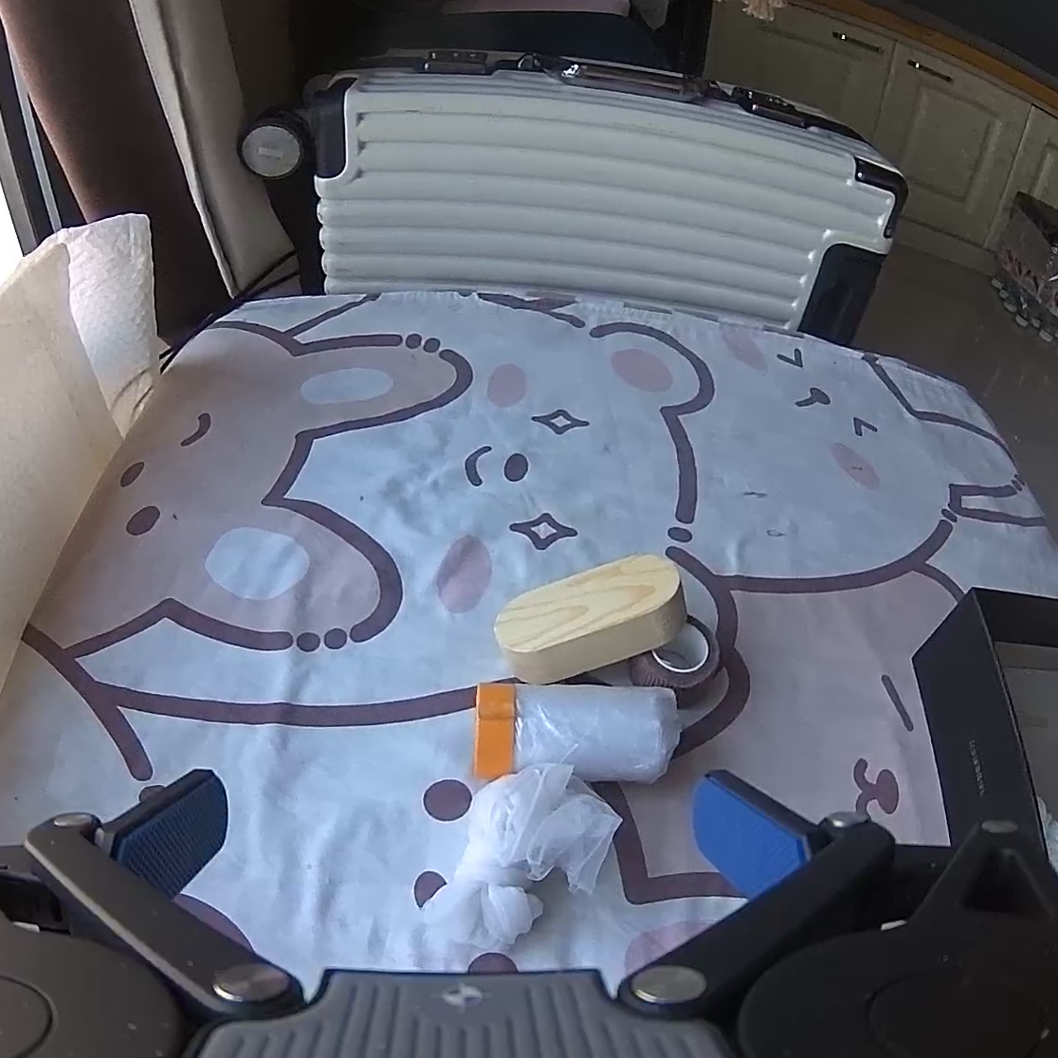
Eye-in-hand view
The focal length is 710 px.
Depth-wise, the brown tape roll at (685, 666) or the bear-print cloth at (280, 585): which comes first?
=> The brown tape roll is the nearer one.
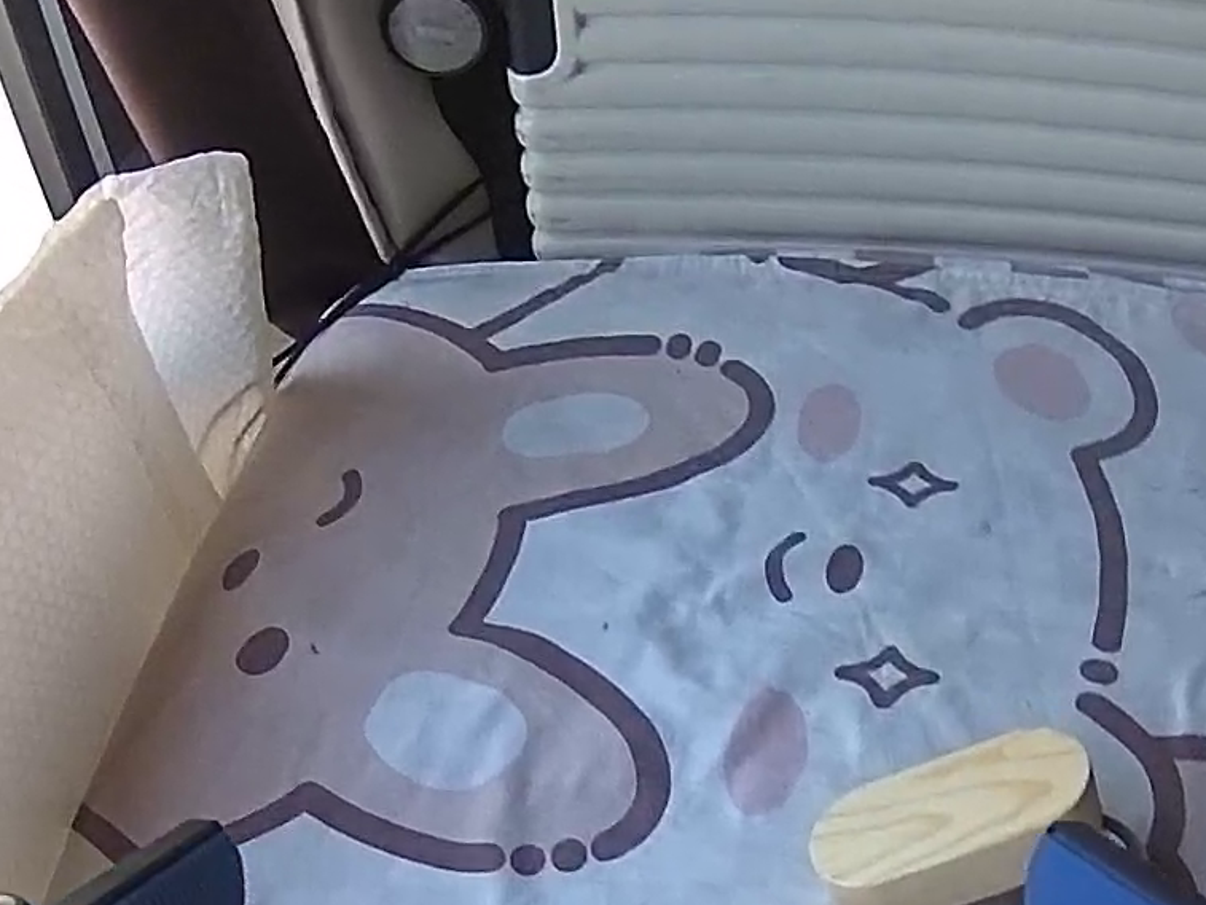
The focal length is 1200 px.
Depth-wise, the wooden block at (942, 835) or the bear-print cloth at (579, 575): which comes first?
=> The wooden block is the nearer one.
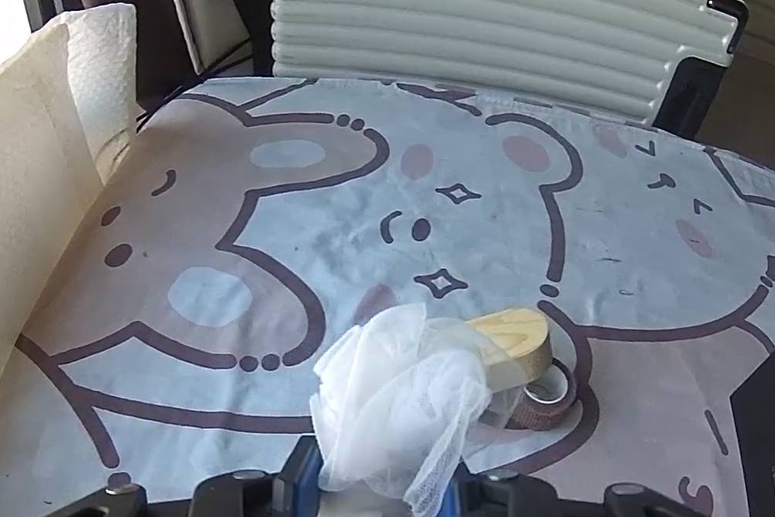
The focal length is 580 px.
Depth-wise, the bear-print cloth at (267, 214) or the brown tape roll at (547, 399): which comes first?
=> The brown tape roll is the nearer one.
